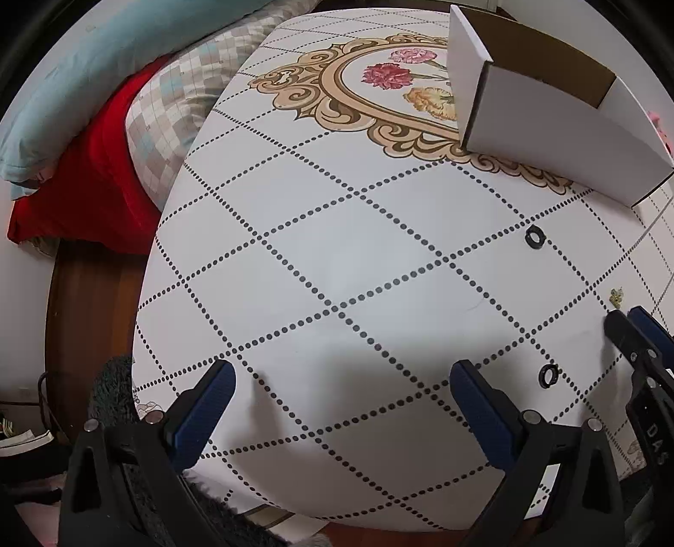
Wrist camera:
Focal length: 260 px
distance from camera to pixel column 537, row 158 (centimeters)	12.2
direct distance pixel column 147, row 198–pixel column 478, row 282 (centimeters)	38.0
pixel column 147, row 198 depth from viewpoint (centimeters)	27.6
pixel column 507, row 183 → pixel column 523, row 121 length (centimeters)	4.4
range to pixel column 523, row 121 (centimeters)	10.1
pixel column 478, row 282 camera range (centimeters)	12.2
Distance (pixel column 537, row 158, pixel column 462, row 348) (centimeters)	13.3
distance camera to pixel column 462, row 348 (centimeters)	11.5
